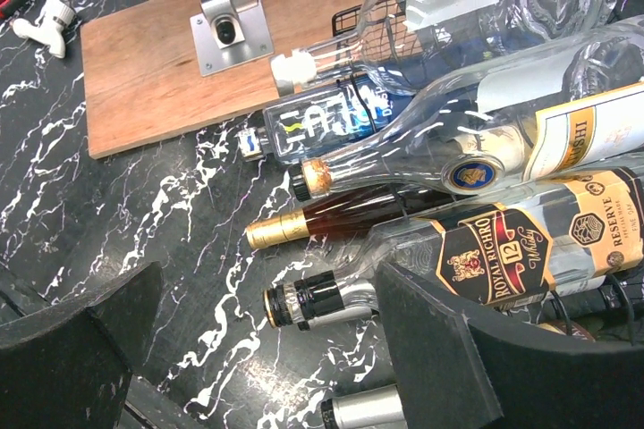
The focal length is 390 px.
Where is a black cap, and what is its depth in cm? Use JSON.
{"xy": [299, 187], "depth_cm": 27.9}
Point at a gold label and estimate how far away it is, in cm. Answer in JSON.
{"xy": [610, 222], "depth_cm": 22.8}
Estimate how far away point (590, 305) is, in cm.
34.5
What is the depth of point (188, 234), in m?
0.47
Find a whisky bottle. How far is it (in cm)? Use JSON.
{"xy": [536, 112], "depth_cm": 23.2}
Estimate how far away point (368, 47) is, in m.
0.29
